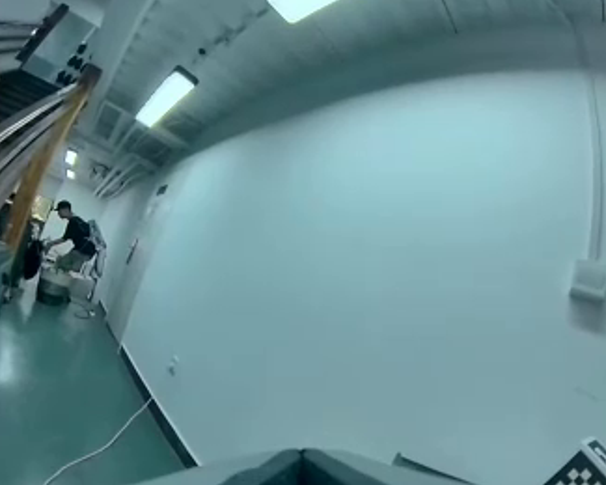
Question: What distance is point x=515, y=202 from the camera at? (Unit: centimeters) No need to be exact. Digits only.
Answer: 74

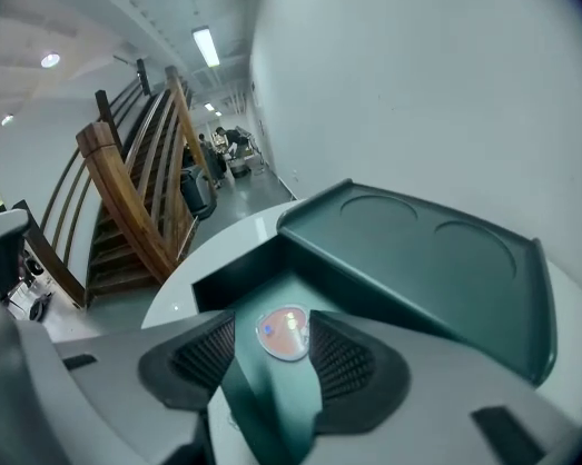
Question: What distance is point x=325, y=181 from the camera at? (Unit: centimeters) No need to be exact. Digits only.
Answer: 103

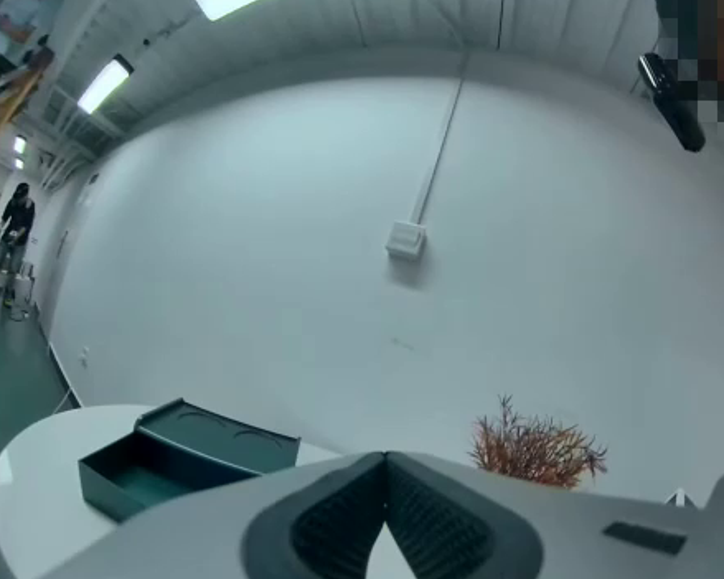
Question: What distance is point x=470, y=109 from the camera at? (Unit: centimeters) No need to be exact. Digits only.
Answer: 79

